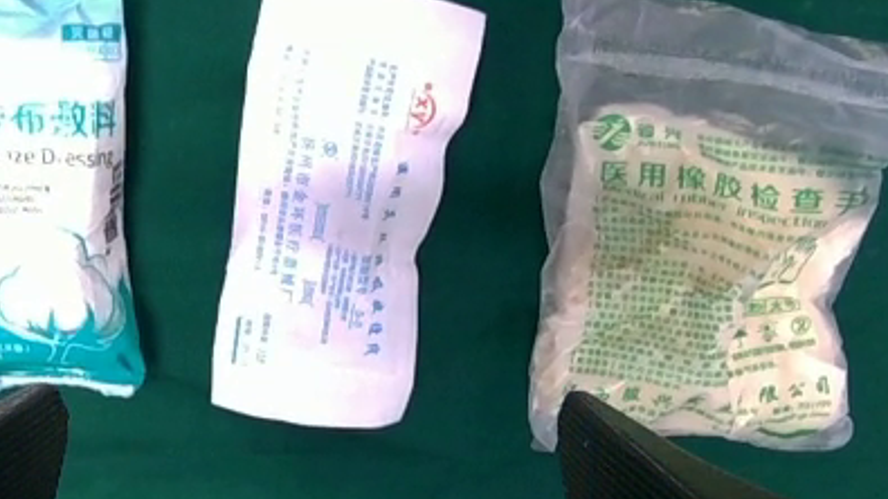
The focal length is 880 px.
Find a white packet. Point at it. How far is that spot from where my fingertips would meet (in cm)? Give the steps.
Where the fingertips would meet: pixel (307, 405), depth: about 14.9 cm
White packet: pixel (358, 75), depth: about 20.9 cm
Ahead = object depth - fingertip depth = 20.9 - 14.9 = 6.0 cm
Right of the fingertips: about 1.0 cm
Down from the fingertips: about -7.1 cm
Total distance = sqrt(ahead^2 + right^2 + down^2) = sqrt(6.0^2 + 1.0^2 + (-7.1)^2) = 9.3 cm
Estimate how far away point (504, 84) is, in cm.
22.0
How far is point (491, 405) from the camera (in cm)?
24.6
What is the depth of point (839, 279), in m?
0.226
